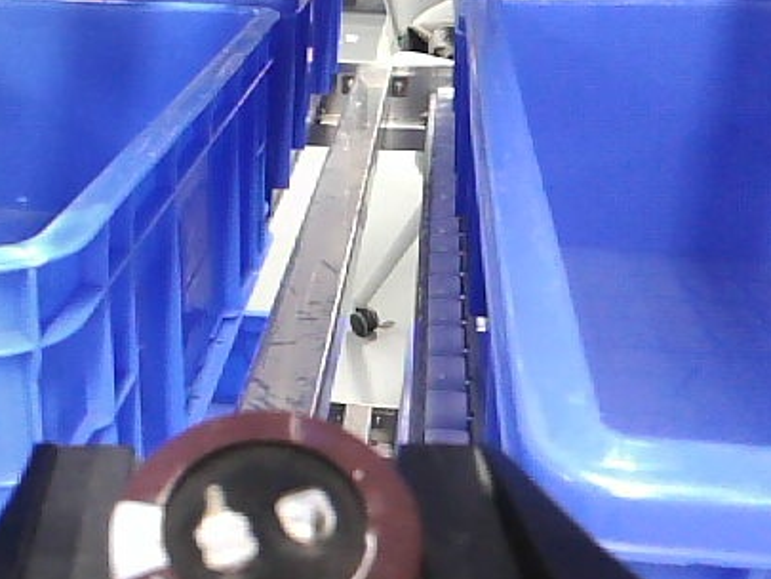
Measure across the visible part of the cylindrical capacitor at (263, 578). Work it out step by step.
Physical size ≈ 2.7 cm
Endpoints: (113, 578), (415, 578)
Size in pixels = 415 − 113 = 302 px
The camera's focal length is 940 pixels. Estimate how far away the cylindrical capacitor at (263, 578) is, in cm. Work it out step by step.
Distance from the camera = focal length × physical size / size in pixels = 940 × 2.7 / 302 = 8.4 cm
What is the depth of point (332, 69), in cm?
97.4
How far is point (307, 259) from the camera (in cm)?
58.4
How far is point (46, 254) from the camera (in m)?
0.255
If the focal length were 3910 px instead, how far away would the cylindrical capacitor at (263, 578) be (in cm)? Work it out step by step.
Distance from the camera = focal length × physical size / size in pixels = 3910 × 2.7 / 302 = 35.0 cm
